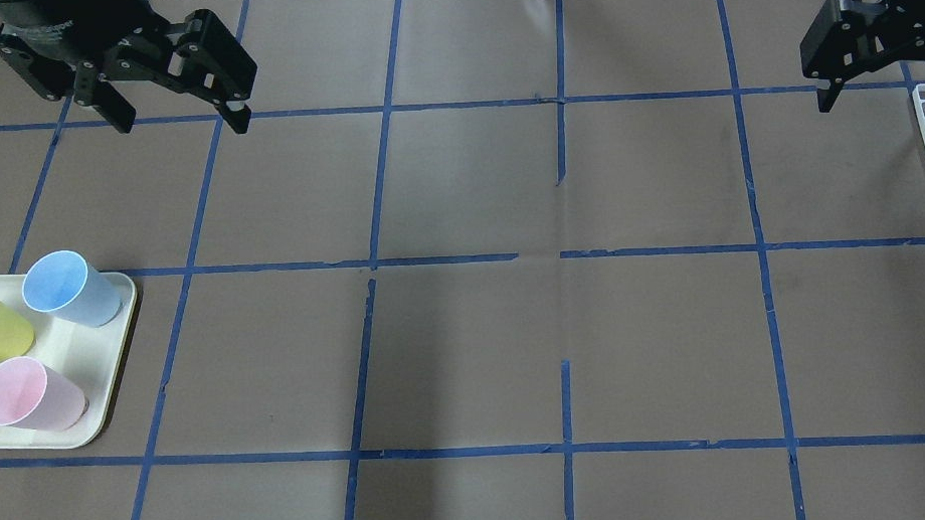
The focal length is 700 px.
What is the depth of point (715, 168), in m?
0.923
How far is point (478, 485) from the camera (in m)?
0.773
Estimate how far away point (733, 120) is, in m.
0.951
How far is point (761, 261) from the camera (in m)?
0.865
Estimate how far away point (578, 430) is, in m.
0.794
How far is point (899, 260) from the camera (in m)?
0.858
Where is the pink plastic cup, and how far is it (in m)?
(23, 391), 0.807 m
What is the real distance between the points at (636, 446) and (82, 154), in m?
0.859
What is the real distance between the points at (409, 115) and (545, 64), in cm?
20.6
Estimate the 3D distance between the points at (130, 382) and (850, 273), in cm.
88.1
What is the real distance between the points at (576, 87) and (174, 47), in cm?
62.4
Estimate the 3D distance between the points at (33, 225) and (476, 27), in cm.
66.6
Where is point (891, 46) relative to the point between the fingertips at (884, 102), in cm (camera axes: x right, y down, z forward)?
-3.2, -1.8, -7.7
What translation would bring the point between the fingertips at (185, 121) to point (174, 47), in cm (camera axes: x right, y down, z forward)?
4.1, -2.7, -9.3
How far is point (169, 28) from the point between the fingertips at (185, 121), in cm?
10.9
